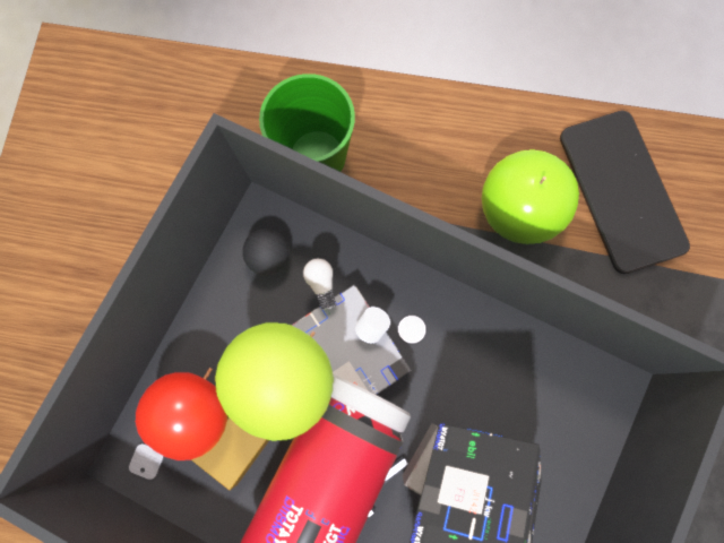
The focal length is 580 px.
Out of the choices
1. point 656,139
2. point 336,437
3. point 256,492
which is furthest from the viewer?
point 656,139

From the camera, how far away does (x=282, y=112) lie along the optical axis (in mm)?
492

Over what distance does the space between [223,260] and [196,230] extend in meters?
0.057

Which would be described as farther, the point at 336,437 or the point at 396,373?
the point at 396,373

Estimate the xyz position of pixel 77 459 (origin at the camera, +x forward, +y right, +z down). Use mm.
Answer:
(455, -223, 147)

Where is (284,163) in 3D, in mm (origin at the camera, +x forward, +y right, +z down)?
(428, -57, -79)

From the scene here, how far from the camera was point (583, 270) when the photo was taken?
0.511 metres

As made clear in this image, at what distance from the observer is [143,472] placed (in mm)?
483

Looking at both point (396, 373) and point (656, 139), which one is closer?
point (396, 373)

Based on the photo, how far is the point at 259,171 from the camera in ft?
1.588

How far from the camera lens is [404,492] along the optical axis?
47.6cm

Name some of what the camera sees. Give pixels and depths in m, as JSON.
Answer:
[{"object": "coin", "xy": [412, 329], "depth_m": 0.500}, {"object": "bulb", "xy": [320, 282], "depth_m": 0.456}, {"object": "key", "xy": [146, 462], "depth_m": 0.483}, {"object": "phone", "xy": [623, 192], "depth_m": 0.515}]

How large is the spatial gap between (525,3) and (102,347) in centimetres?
152.5

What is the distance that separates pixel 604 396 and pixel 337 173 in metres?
0.290

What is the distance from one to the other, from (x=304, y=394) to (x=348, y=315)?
0.126 meters

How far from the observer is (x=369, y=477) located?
1.281 feet

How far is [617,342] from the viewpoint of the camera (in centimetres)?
44.9

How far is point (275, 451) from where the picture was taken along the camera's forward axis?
485mm
